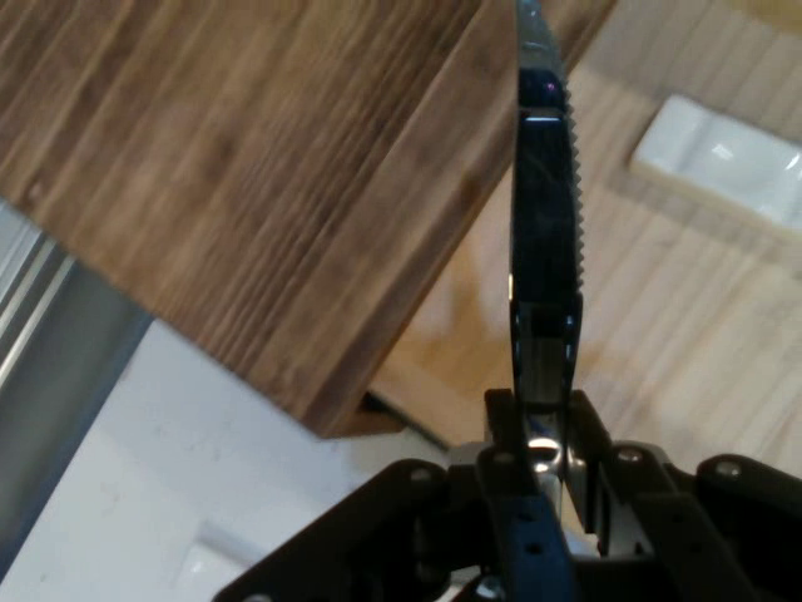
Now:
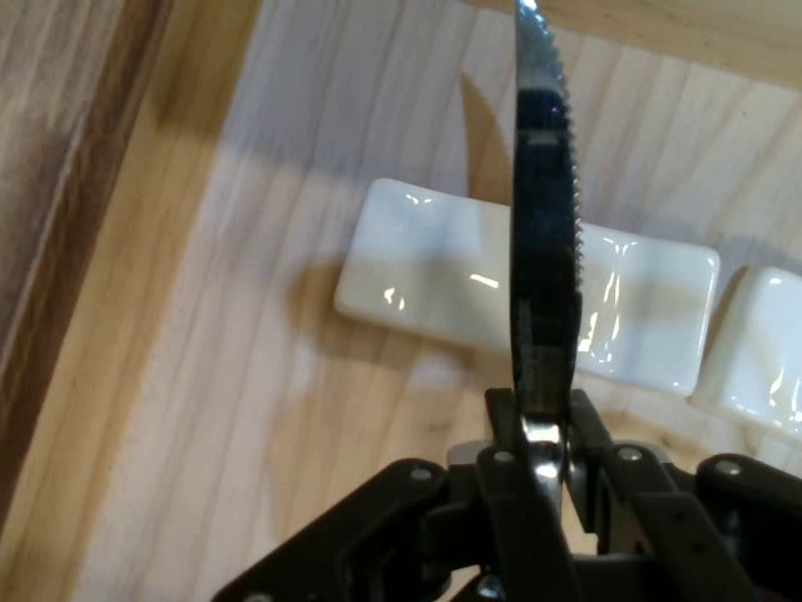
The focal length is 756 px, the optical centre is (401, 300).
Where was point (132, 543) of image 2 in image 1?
[474, 270]
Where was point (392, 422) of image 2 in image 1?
[639, 235]
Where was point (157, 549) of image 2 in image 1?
[487, 276]
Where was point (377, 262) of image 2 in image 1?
[660, 139]
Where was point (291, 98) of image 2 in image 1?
[625, 48]
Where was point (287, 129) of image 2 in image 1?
[618, 64]
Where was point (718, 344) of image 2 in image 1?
out of view
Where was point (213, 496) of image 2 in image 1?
hidden
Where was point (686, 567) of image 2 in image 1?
on the gripper
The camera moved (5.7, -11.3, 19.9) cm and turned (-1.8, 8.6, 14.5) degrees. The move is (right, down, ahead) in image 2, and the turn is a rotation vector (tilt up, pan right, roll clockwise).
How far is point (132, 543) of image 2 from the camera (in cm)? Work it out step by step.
Same point in image 1: (474, 270)
Lens distortion: small
Corrected for the turn = (474, 270) rotated by (1.8, -8.6, -14.5) degrees = (349, 243)
Disparity in y = 243 - 543 = -300 px
Pixels from centre = 243 - 300 = -57 px
Depth = (focal length * move down - pixels from centre * move ahead) / disparity = (756 * (-11.3) - (-57) * 19.9) / (-300) = (-8542.8 - (-1134.3)) / (-300) = -7408.5 / (-300) = 24.7 cm
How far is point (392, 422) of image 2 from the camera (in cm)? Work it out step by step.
Same point in image 1: (639, 235)
Lens distortion: small
Corrected for the turn = (639, 235) rotated by (1.8, -8.6, -14.5) degrees = (495, 172)
Disparity in y = 172 - 422 = -250 px
Pixels from centre = 172 - 300 = -128 px
Depth = (focal length * move down - pixels from centre * move ahead) / disparity = (756 * (-11.3) - (-128) * 19.9) / (-250) = (-8542.8 - (-2547.2)) / (-250) = -5995.6 / (-250) = 24.0 cm
